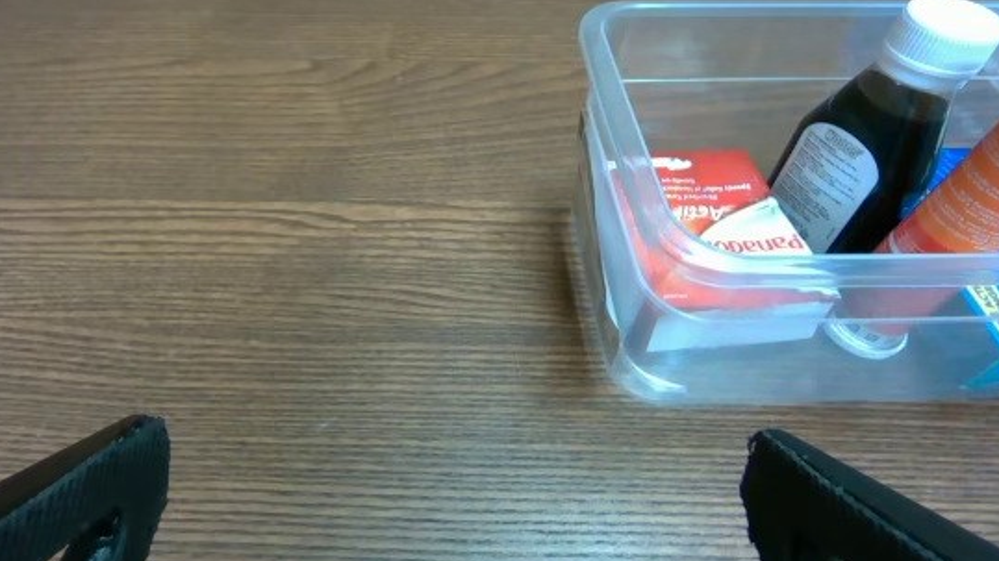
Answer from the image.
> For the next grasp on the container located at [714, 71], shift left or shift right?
Right for the container located at [714, 71].
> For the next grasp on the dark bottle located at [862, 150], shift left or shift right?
Right for the dark bottle located at [862, 150].
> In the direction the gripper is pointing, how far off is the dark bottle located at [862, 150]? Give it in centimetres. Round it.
15 centimetres.
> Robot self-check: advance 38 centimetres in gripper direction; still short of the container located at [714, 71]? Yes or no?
No
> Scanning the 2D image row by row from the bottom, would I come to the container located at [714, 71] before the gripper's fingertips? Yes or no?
No.
